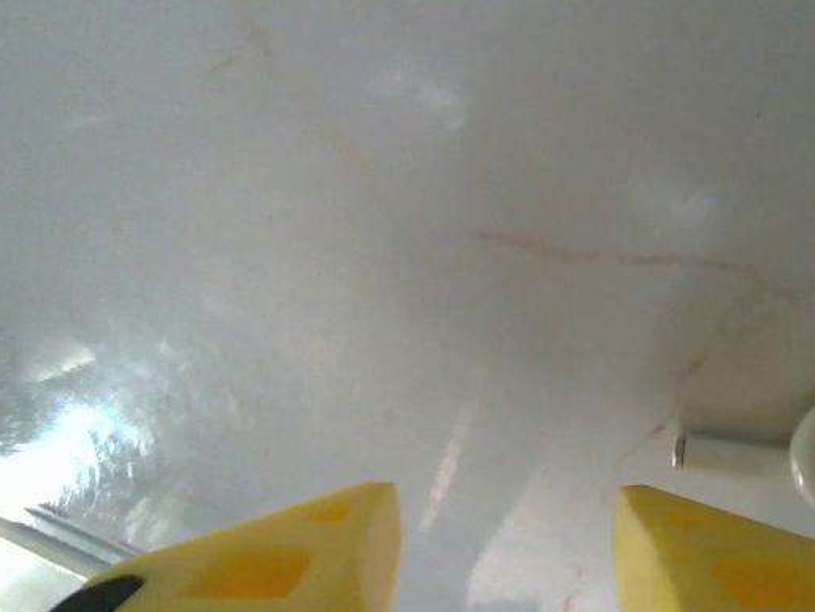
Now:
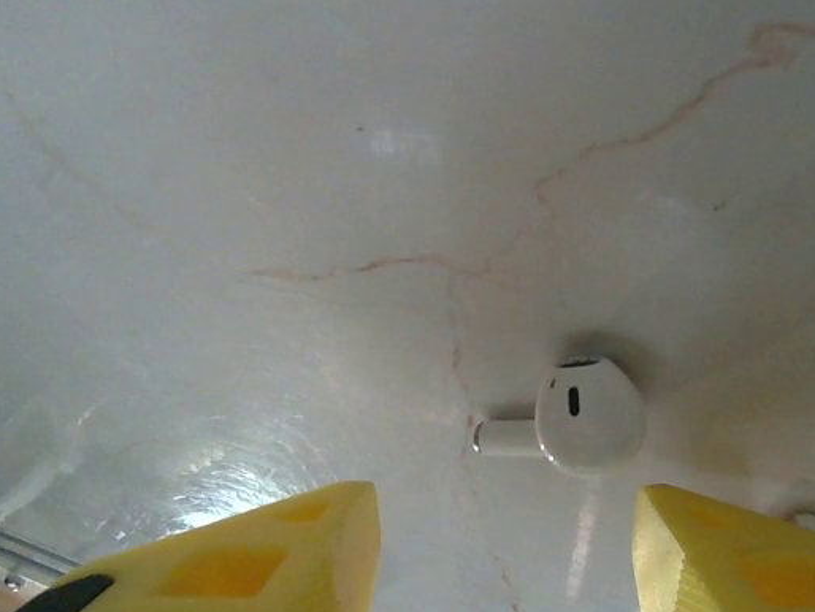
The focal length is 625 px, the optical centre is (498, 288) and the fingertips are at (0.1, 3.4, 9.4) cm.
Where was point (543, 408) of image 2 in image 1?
[812, 444]
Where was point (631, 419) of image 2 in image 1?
out of view
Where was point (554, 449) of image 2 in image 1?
out of view
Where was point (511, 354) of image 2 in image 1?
[766, 378]
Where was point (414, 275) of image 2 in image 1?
[704, 280]
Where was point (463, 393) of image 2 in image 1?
[670, 403]
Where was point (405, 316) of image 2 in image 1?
[658, 316]
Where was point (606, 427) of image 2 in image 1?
out of view
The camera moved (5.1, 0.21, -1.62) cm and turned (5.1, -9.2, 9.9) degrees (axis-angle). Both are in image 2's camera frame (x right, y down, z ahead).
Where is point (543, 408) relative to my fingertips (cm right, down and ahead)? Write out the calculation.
In image 1: (812, 444)
Lens distortion: small
Without the rotation = (812, 444) rotated by (-5.1, 9.2, -9.9) degrees = (991, 451)
Disparity in x = 991 − 543 = 448 px
Pixels from centre = 991 − 498 = 493 px
Depth = (focal length × move right − pixels from centre × move ahead) ÷ disparity = (625 × 5.1 − 493 × (-1.62)) ÷ 448 = (3187.5 − (-798.66)) ÷ 448 = 3986.16 ÷ 448 = 8.9 cm
Right of the camera = (x − centre x) × depth ÷ focal length = (543 − 498) × 8.9 ÷ 625 = 0.6 cm
Down from the camera = (y − centre y) × depth ÷ focal length = (408 − 288) × 8.9 ÷ 625 = 1.7 cm
From the fingertips = (right, down, depth) − fingertips = (0.6, 1.7, 8.9) − (0.1, 3.4, 9.4) = (0.5, -1.7, -0.5) cm
Between the fingers? maybe
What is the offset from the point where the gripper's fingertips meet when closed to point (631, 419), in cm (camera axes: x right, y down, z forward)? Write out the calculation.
In image 1: out of view, so can't triangulate
Depth by eye ≈ 8.3 cm
Right of the camera = (x − centre x) × depth ÷ focal length = (631 − 498) × 8.3 ÷ 625 = 1.8 cm
Down from the camera = (y − centre y) × depth ÷ focal length = (419 − 288) × 8.3 ÷ 625 = 1.7 cm
From the fingertips = (right, down, depth) − fingertips = (1.8, 1.7, 8.3) − (0.1, 3.4, 9.4) = (1.7, -1.7, -1.1) cm
Between the fingers? no
